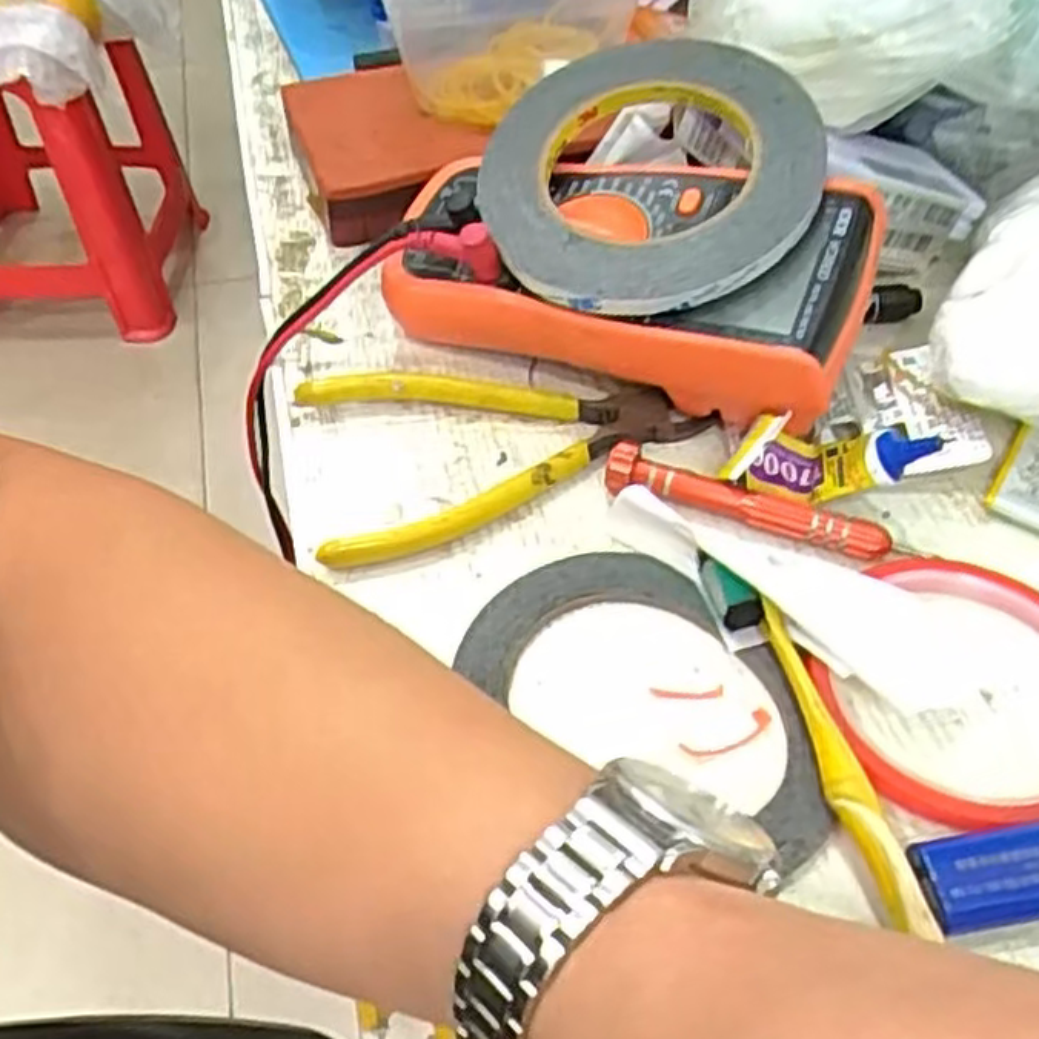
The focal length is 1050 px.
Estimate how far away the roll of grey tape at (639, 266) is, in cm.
38.6
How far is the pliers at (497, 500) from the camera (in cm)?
39.0
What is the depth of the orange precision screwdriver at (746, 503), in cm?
35.7
